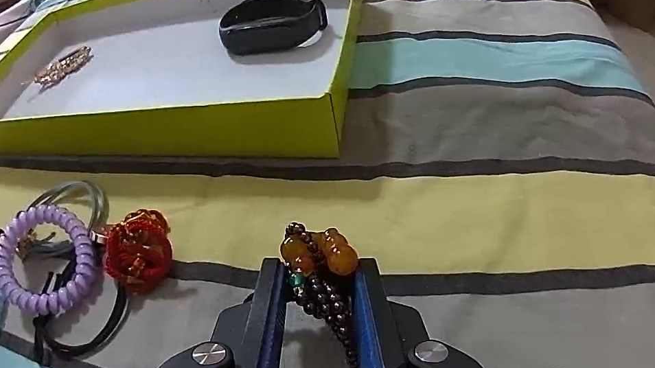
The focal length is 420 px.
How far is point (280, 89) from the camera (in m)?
0.218
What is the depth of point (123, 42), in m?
0.292
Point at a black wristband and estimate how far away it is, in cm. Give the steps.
Location: (274, 23)
Endpoints: (219, 30), (326, 15)
Size in pixels = √((326 - 219)² + (30 - 15)²) = 108 px
Actual size ≈ 6.4 cm
Depth = focal length · actual size / size in pixels = 420 · 6.4 / 108 = 24.9 cm
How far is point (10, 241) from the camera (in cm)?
15.5
